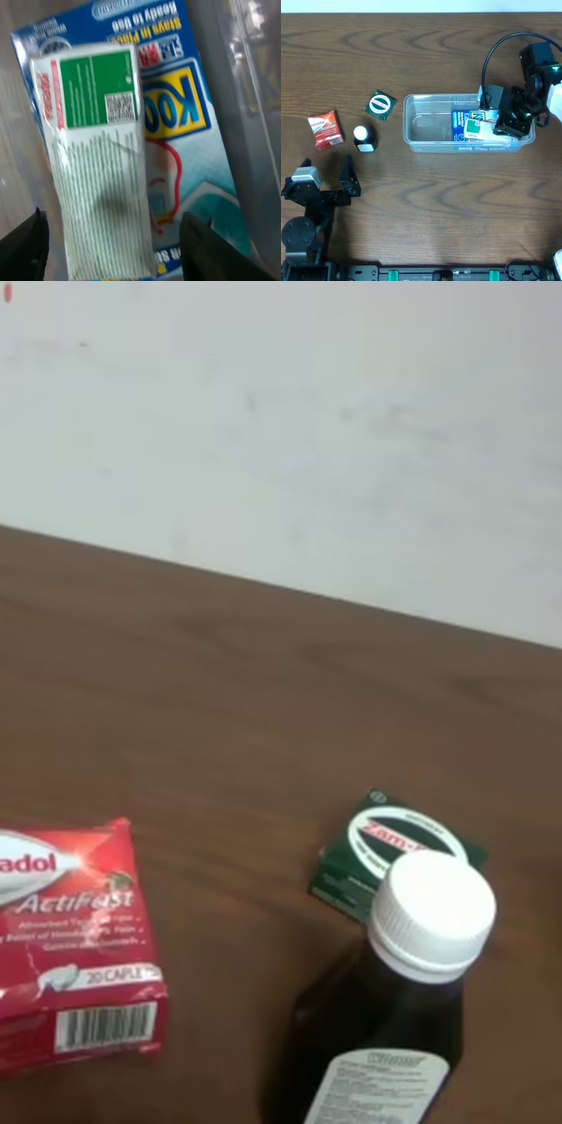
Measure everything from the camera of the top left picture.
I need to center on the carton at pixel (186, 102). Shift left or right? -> The carton at pixel (186, 102) lies to the gripper's right.
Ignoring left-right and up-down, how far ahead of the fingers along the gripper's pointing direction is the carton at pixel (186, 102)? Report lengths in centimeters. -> Only counting the approach direction, the carton at pixel (186, 102) is forward of the fingertip plane by 6.6 centimeters.
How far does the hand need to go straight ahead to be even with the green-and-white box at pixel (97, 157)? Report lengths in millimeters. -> Ignoring sideways offset, the green-and-white box at pixel (97, 157) is ahead of the fingertips along the tool axis by 36 millimeters.
